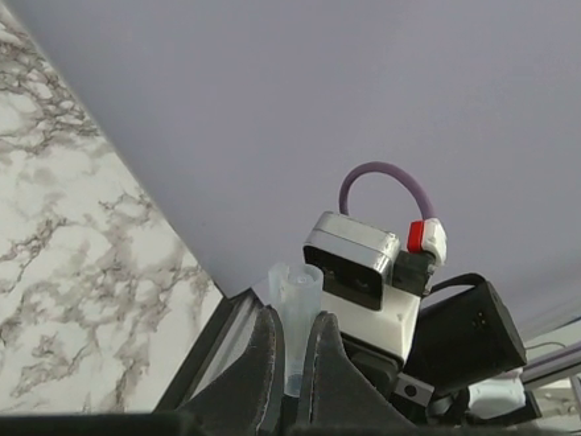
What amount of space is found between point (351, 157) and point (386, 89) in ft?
0.33

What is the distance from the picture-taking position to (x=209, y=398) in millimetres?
85

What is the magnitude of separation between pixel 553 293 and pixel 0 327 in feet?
2.38

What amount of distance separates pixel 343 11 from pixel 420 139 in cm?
18.7

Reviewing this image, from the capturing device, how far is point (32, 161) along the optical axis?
0.56 m

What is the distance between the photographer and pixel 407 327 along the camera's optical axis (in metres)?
0.25

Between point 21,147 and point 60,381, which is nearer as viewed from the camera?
point 60,381

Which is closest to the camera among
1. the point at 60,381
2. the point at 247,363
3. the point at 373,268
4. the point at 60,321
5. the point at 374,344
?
the point at 247,363

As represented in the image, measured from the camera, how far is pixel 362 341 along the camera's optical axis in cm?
25.6

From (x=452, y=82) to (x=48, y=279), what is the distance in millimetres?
515

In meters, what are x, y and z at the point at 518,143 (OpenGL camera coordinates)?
(0.302, 0.099, -0.675)

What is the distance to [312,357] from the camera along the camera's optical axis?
0.10 m

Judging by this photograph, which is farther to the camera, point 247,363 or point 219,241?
point 219,241

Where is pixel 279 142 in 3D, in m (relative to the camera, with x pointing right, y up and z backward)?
(-0.014, 0.102, -0.713)

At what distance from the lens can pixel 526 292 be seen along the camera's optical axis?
769 mm

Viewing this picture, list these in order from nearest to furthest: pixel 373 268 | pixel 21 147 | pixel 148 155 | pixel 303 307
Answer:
pixel 303 307 < pixel 373 268 < pixel 21 147 < pixel 148 155

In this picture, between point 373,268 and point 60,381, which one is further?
point 60,381

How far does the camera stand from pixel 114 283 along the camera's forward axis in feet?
1.88

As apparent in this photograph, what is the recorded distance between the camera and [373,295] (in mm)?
246

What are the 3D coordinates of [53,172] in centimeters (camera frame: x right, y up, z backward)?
(-25.6, 4.8, -58.1)

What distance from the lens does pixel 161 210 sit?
761 millimetres

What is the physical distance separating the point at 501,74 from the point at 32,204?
1.824 feet

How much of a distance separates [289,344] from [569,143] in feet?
2.22
